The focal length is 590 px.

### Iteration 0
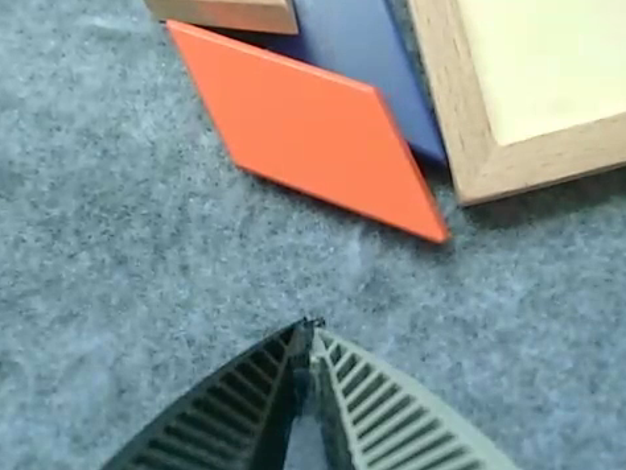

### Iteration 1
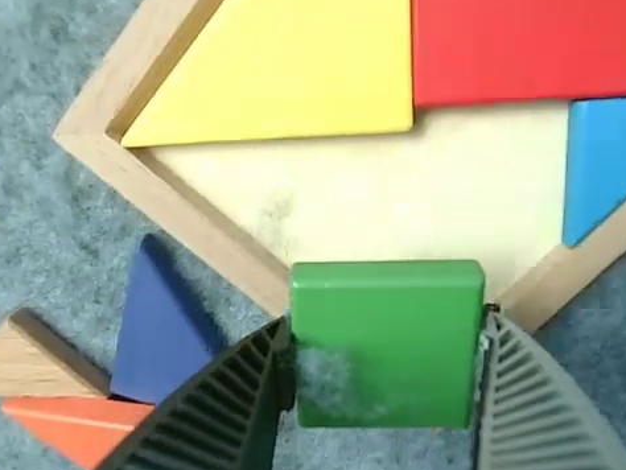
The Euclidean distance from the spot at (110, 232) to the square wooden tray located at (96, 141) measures 2.7 cm.
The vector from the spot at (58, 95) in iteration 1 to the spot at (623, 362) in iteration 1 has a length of 16.0 cm.
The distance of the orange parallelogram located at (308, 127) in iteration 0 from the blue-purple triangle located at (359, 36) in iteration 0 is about 2.4 cm.
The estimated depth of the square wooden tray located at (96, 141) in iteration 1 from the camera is 14.3 cm.
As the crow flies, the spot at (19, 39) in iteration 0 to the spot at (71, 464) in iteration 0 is 10.3 cm.
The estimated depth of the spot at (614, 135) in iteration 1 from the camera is 13.0 cm.
